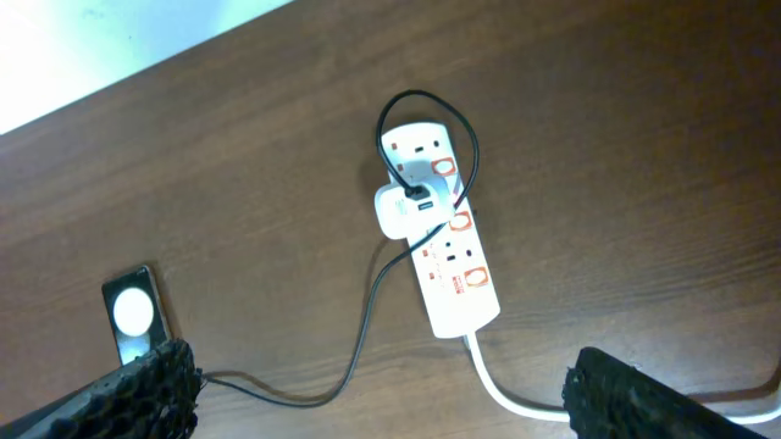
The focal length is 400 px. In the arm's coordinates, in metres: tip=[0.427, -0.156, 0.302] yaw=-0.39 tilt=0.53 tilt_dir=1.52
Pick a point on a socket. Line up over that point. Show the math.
Socket: at (452, 264)
Where the gripper would land: (446, 277)
Gap right in the picture ≈ 0.005 m
Gap up in the picture ≈ 0.013 m
Picture right, in the arm's axes = (cos(yaw), sin(yaw)) = (cos(-0.39), sin(-0.39)) = (0.925, -0.380)
Picture up, in the arm's axes = (-sin(yaw), cos(yaw)) = (0.380, 0.925)
Move = gap right × picture right + gap up × picture up = 0.005 × (0.925, -0.380) + 0.013 × (0.380, 0.925) = (0.010, 0.010) m
Goal = tip + move = (0.427, -0.156) + (0.010, 0.010) = (0.437, -0.146) m
Length of the move = √(0.010² + 0.010²) = 0.014 m
Lined up before moving (within 0.02 m)? 0.014 < 0.02, so yes
